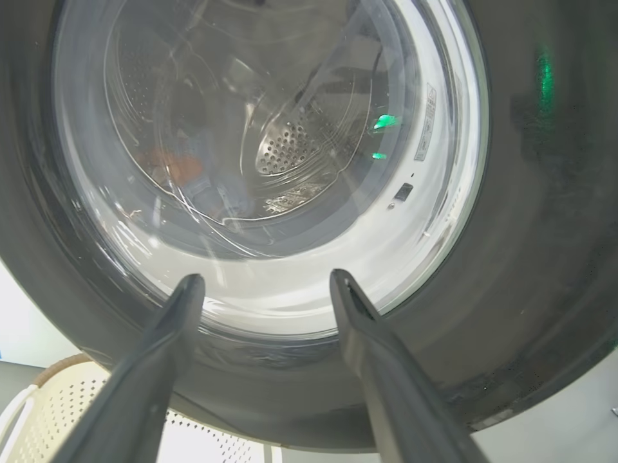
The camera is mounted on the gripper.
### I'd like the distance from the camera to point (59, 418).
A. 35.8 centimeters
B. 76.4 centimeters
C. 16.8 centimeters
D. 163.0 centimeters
A

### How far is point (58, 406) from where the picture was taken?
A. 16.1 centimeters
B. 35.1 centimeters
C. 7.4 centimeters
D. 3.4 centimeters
B

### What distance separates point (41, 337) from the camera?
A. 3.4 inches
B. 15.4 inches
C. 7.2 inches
B

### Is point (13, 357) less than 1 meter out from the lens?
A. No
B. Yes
B

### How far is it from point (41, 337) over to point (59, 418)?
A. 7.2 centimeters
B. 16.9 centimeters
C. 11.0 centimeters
C

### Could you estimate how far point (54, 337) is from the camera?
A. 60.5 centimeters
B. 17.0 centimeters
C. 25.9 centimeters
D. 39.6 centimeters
D

